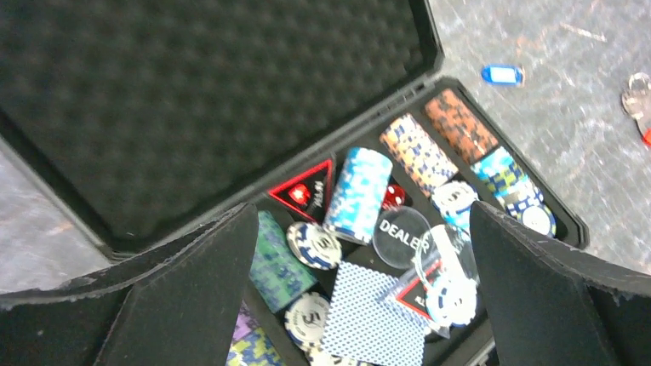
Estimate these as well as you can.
Along the camera's viewing axis, the black case at [202, 74] is 28 cm out.
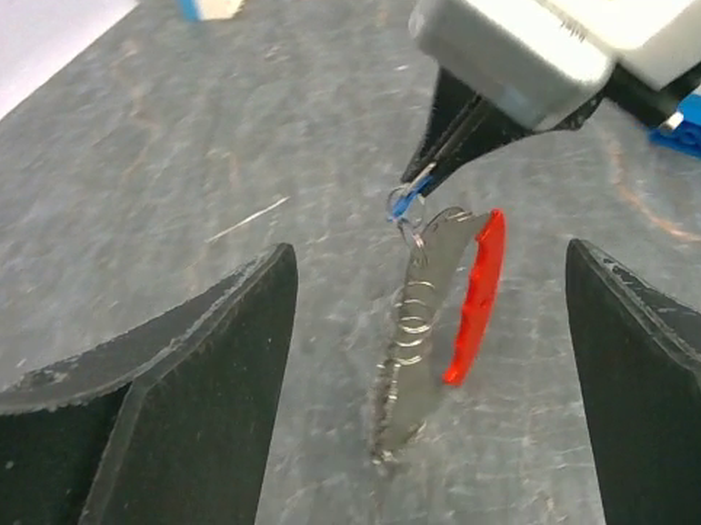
Along the camera's viewing axis, the red strip at [489, 259] is 33 cm out.
